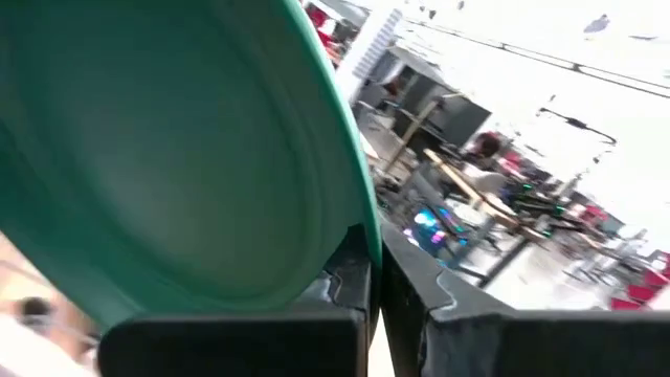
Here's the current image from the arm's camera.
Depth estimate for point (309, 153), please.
4.5in
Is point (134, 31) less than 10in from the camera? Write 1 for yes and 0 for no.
1
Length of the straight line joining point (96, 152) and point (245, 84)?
3.4in
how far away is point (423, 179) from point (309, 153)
169.6in
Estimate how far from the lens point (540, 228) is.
142.0in
